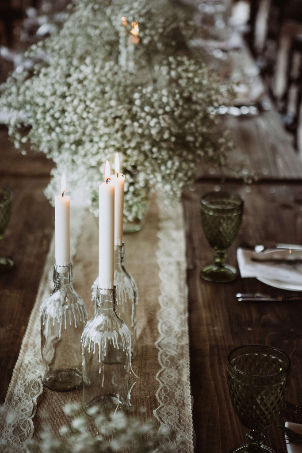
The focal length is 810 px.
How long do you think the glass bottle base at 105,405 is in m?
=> Around 0.07 m
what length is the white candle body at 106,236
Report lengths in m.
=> Around 0.15 m
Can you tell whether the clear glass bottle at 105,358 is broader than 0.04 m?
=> Yes
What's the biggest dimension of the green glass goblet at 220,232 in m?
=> Around 0.18 m
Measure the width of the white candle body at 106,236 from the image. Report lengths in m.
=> Around 0.02 m
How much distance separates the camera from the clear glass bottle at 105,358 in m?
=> Around 1.22 m
